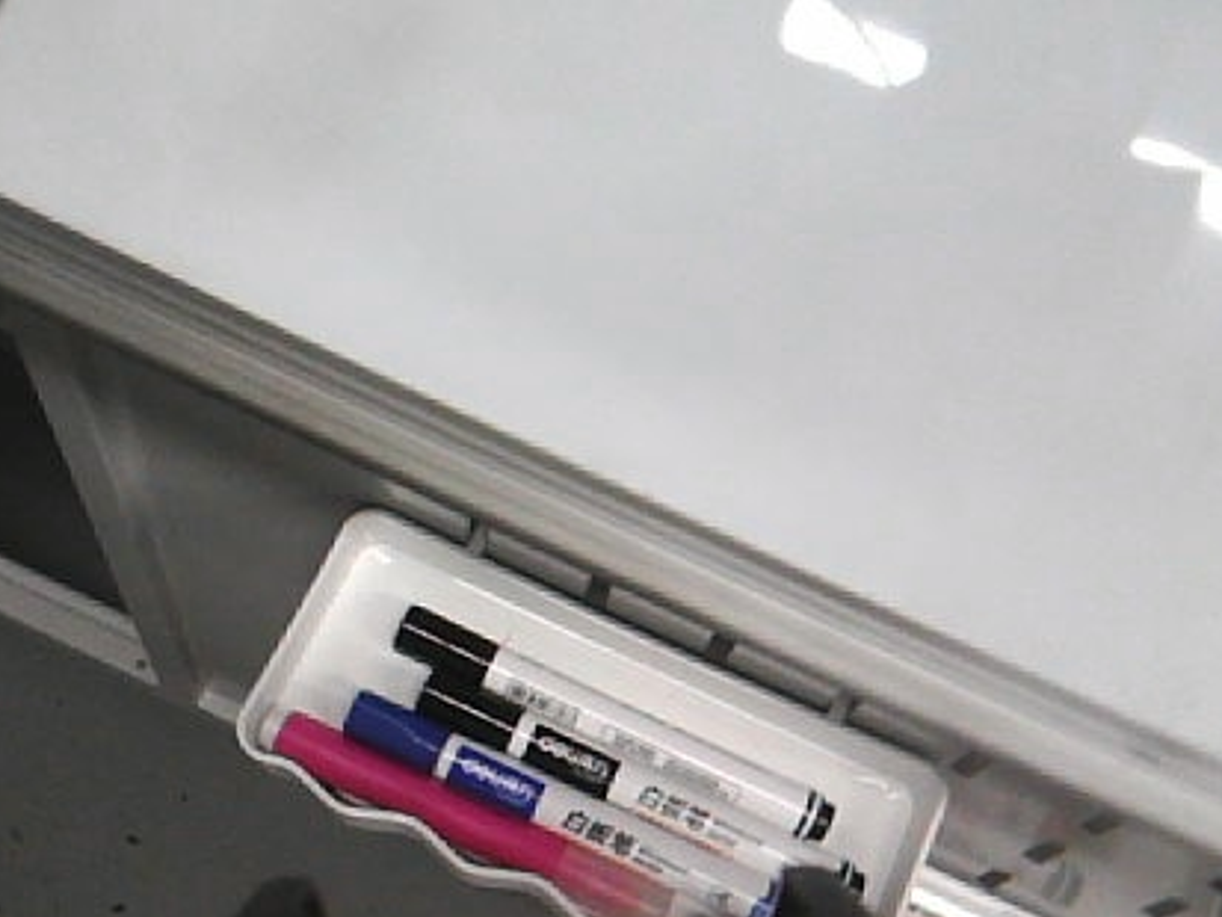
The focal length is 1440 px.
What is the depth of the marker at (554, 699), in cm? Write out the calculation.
Physical size ≈ 14.3 cm
Opposite edges: (398, 627), (827, 827)
Size in pixels = √((827 - 398)² + (827 - 627)²) = 473 px
Distance = focal length × physical size / size in pixels = 1440 × 14.3 / 473 = 43.5 cm
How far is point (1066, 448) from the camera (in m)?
0.267
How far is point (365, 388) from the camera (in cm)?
30.0
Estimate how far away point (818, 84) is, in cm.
25.5
